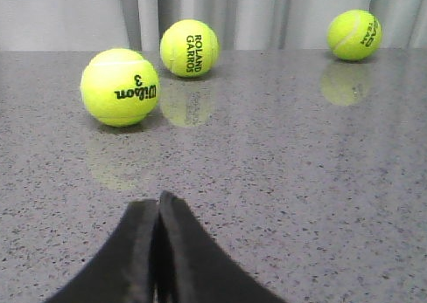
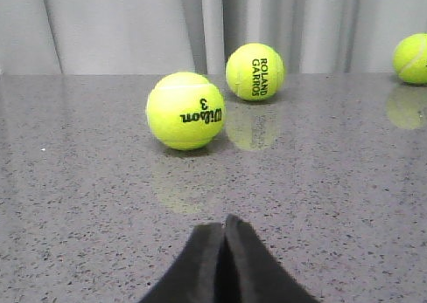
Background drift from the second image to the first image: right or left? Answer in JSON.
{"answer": "left"}
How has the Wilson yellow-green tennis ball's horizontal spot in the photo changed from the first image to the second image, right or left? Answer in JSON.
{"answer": "right"}
